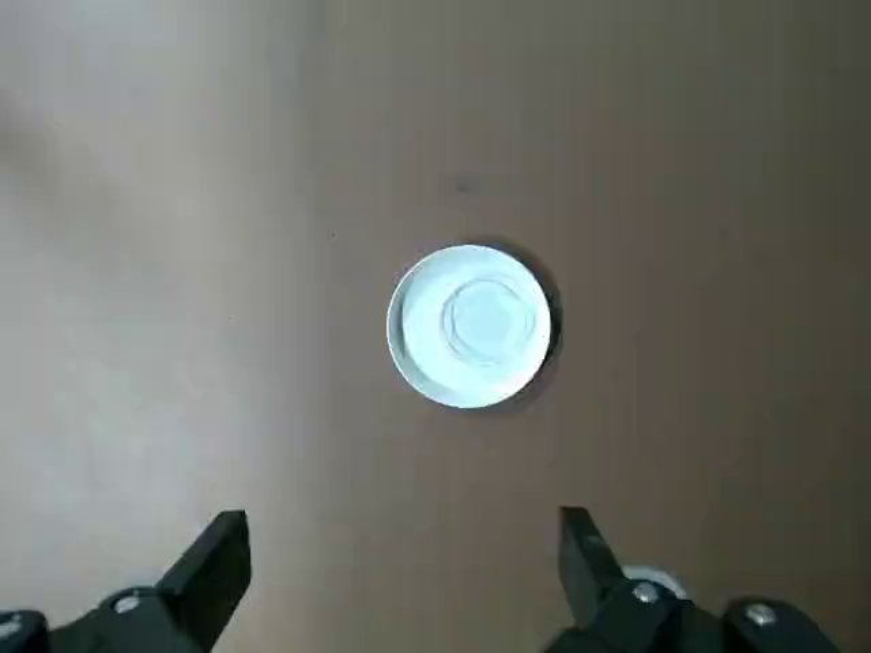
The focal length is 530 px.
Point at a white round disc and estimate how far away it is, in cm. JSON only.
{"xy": [467, 312], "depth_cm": 60.7}
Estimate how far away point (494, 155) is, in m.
0.59
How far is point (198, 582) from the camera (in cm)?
11.0
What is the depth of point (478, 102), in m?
0.58
